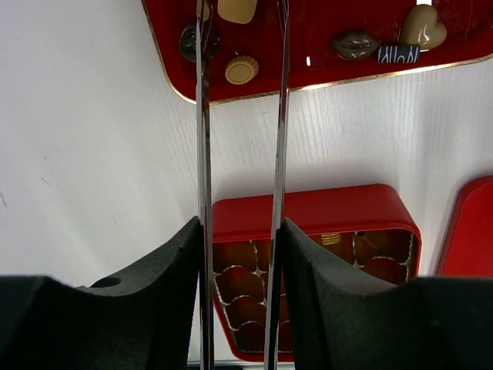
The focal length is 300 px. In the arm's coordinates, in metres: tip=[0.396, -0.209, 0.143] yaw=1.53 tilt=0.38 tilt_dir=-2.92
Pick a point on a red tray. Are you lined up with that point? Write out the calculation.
Red tray: at (317, 19)
Where the gripper would land: (257, 136)
Offset right in the picture ≈ 0.040 m
Offset up in the picture ≈ 0.089 m
Picture right, in the arm's axes = (cos(yaw), sin(yaw)) = (cos(1.53), sin(1.53)) = (0.041, 0.999)
Picture up, in the arm's axes = (-sin(yaw), cos(yaw)) = (-0.999, 0.041)
Move = offset right × picture right + offset up × picture up = 0.040 × (0.041, 0.999) + 0.089 × (-0.999, 0.041) = (-0.087, 0.044) m
New position = tip + move = (0.396, -0.209) + (-0.087, 0.044) = (0.309, -0.165) m
Length of the move = √((-0.087)² + 0.044²) = 0.097 m
Lined up (within 0.02 m)? 0.097 ≥ 0.02, so no
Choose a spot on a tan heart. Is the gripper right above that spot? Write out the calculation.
Tan heart: at (421, 31)
Where the gripper would land: (257, 136)
Offset right in the picture ≈ 0.107 m
Offset up in the picture ≈ 0.082 m
Picture right, in the arm's axes = (cos(yaw), sin(yaw)) = (cos(1.53), sin(1.53)) = (0.041, 0.999)
Picture up, in the arm's axes = (-sin(yaw), cos(yaw)) = (-0.999, 0.041)
Move = offset right × picture right + offset up × picture up = 0.107 × (0.041, 0.999) + 0.082 × (-0.999, 0.041) = (-0.078, 0.110) m
New position = tip + move = (0.396, -0.209) + (-0.078, 0.110) = (0.318, -0.099) m
Length of the move = √((-0.078)² + 0.110²) = 0.135 m
Lined up (within 0.02 m)? 0.135 ≥ 0.02, so no
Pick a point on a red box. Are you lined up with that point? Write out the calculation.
Red box: at (331, 215)
Where the gripper would land: (257, 136)
Offset right in the picture ≈ 0.063 m
Offset up in the picture ≈ -0.050 m
Picture right, in the arm's axes = (cos(yaw), sin(yaw)) = (cos(1.53), sin(1.53)) = (0.041, 0.999)
Picture up, in the arm's axes = (-sin(yaw), cos(yaw)) = (-0.999, 0.041)
Move = offset right × picture right + offset up × picture up = 0.063 × (0.041, 0.999) + (-0.050) × (-0.999, 0.041) = (0.053, 0.061) m
New position = tip + move = (0.396, -0.209) + (0.053, 0.061) = (0.449, -0.148) m
Length of the move = √(0.053² + 0.061²) = 0.081 m
Lined up (within 0.02 m)? 0.081 ≥ 0.02, so no
